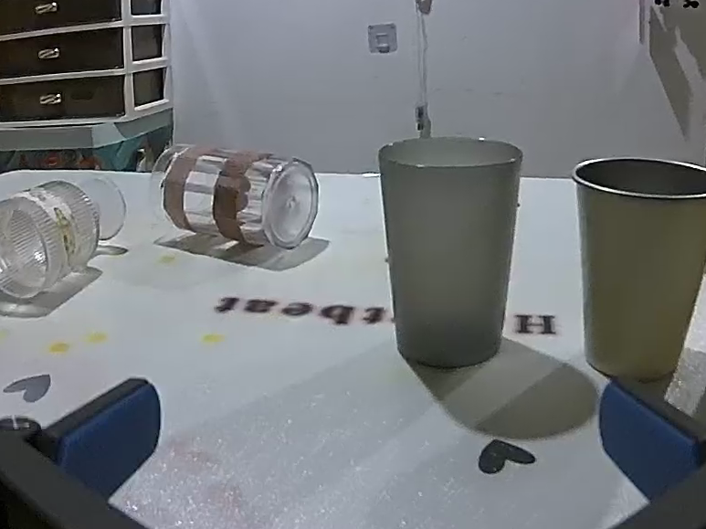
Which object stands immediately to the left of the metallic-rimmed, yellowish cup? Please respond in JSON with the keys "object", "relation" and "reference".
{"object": "frosted grey cup", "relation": "next to, on the left", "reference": "yellowish cup with a metallic rim"}

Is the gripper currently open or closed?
It is open.

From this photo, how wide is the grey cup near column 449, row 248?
6.6 cm.

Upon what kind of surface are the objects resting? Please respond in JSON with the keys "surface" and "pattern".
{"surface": "white tabletop or table covering", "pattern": "printed lettering, dark hearts and small yellow marks"}

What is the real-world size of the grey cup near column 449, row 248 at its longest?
13.0 cm.

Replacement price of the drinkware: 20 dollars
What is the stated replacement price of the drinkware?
The stated replacement price of the drinkware is 20 dollars.

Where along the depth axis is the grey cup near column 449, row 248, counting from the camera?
34.4 cm.

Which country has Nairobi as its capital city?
Nairobi is the capital city of Kenya.

